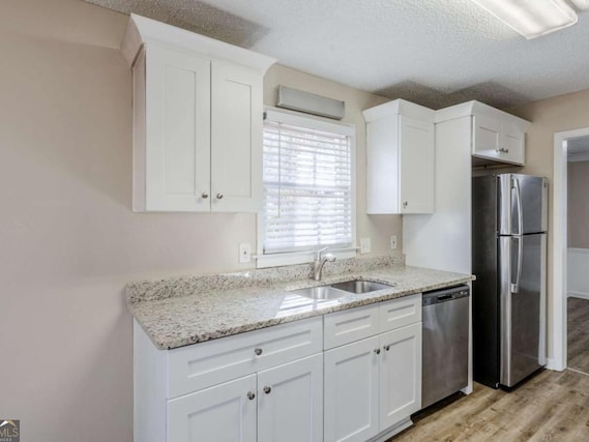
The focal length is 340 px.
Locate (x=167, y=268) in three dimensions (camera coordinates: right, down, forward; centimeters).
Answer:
(-73, 27, 192)

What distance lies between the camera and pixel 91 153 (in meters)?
1.70

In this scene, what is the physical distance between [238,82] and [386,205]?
4.97 ft

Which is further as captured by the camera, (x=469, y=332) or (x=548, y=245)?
(x=548, y=245)

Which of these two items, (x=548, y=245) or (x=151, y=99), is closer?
(x=151, y=99)

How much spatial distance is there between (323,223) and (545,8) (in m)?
1.72

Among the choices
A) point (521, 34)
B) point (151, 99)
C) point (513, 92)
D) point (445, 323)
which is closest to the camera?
point (151, 99)

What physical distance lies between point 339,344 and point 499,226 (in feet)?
5.73

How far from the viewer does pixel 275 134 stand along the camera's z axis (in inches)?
92.3

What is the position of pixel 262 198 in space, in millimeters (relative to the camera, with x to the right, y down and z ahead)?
(-184, -129, 1930)

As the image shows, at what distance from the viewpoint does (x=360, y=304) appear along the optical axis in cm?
192

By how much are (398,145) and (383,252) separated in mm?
939

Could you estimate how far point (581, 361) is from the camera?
128 inches

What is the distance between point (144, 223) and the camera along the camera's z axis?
185 cm

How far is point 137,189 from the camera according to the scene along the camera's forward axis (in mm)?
1745

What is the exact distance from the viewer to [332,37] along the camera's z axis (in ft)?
6.66

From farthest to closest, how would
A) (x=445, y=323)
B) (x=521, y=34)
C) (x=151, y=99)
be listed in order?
1. (x=445, y=323)
2. (x=521, y=34)
3. (x=151, y=99)

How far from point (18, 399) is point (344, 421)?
1.59m

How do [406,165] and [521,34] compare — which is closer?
[521,34]

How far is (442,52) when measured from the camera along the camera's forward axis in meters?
2.23

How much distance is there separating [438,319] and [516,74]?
1908 mm

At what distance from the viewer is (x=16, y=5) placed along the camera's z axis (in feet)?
5.02

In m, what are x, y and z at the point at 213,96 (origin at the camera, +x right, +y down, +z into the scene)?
(-0.42, -0.64, 1.75)
